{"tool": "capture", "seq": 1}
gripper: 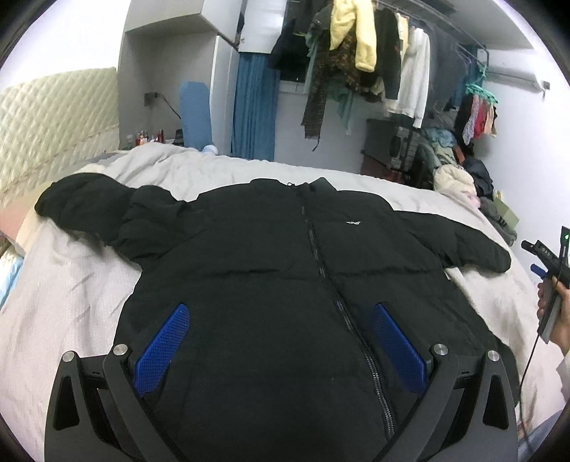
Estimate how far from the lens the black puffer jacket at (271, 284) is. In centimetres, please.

30.1

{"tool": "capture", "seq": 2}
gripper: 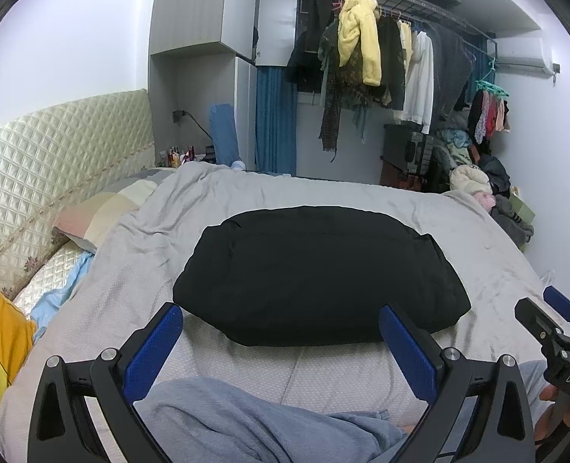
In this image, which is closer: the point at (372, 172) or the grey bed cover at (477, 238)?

grey bed cover at (477, 238)

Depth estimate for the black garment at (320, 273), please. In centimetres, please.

32.4

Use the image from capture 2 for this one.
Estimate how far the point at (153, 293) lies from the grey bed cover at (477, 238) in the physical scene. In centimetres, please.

114.6

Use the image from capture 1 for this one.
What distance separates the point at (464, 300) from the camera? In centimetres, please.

31.3

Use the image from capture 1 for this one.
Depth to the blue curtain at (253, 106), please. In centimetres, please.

176.7

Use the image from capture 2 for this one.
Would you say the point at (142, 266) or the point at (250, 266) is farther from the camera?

point at (142, 266)

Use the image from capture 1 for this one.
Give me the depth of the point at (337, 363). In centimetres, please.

19.3

